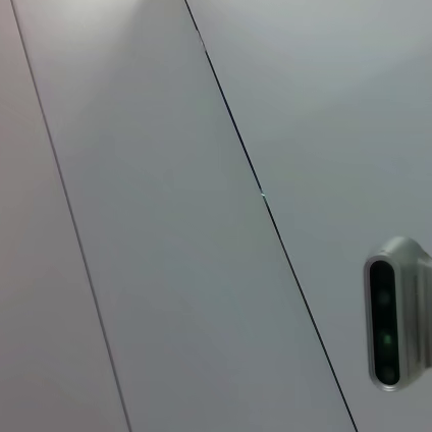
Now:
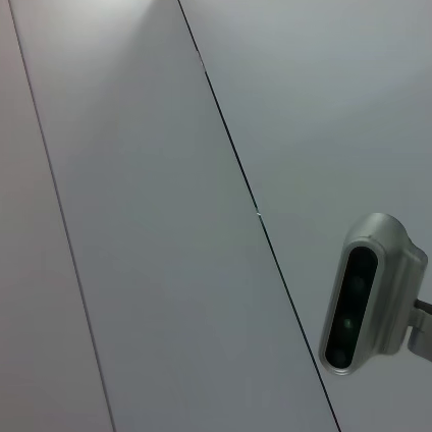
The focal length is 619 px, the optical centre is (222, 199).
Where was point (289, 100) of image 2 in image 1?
[292, 78]
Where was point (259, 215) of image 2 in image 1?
[264, 197]
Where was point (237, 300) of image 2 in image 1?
[244, 279]
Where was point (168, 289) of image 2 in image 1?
[175, 271]
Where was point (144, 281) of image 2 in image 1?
[151, 263]
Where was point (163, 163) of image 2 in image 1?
[166, 145]
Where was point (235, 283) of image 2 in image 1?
[241, 263]
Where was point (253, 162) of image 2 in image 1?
[256, 142]
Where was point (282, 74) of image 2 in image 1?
[284, 53]
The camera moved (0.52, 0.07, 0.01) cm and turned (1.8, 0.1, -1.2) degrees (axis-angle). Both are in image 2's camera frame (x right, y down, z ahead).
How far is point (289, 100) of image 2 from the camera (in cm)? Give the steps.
Same point in image 1: (292, 78)
Lens distortion: small
Corrected for the turn = (292, 78) rotated by (-1.8, -0.1, 1.2) degrees = (293, 100)
Shift in x = 293 - 289 = 4 px, too small to triangulate
Depth by eye ≈ 98.6 cm
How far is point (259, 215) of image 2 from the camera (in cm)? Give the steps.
Same point in image 1: (264, 197)
Lens distortion: small
Corrected for the turn = (264, 197) rotated by (-1.8, -0.1, 1.2) degrees = (263, 217)
Shift in x = 263 - 259 = 4 px, too small to triangulate
Depth by eye ≈ 99.9 cm
